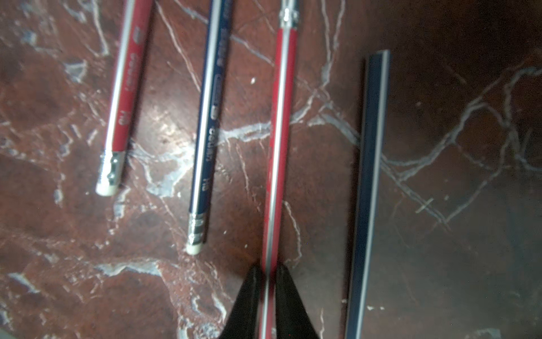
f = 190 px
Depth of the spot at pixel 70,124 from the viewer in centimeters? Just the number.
7.7
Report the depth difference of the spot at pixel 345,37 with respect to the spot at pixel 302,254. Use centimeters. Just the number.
-2.4
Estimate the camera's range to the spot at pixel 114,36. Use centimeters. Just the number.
6.9
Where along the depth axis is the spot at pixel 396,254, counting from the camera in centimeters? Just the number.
9.5
